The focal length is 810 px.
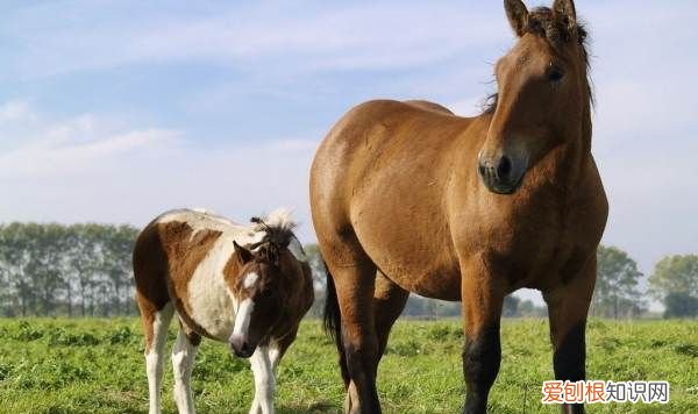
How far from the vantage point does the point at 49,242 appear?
68.3 meters

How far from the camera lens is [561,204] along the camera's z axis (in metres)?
4.09

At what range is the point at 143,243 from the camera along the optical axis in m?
8.33

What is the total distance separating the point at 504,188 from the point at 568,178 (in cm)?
56

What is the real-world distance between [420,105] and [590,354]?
6.80 m

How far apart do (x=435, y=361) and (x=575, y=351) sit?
7.22 m

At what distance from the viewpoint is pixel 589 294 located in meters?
4.41

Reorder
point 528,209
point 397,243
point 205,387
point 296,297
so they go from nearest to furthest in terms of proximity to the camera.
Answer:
point 528,209 → point 397,243 → point 296,297 → point 205,387

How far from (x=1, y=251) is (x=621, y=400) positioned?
68052 mm

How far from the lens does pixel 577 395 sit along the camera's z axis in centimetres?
455

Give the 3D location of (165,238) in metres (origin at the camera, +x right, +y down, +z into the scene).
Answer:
(-1.85, 0.32, 8.20)

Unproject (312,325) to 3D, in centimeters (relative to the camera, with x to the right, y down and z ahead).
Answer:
(-78, 250, 1720)

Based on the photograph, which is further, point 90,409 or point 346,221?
point 90,409

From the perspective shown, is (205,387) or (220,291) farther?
(205,387)

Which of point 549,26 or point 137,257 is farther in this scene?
point 137,257

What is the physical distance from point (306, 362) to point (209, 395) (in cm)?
280

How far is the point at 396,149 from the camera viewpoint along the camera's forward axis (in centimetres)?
519

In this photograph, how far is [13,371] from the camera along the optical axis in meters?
9.41

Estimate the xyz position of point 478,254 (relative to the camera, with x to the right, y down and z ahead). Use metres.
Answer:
(0.65, 0.24, 4.06)

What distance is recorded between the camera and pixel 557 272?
166 inches

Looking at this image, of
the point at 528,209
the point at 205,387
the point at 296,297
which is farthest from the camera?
the point at 205,387

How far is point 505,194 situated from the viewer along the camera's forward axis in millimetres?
3924

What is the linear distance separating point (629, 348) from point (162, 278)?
7.43m
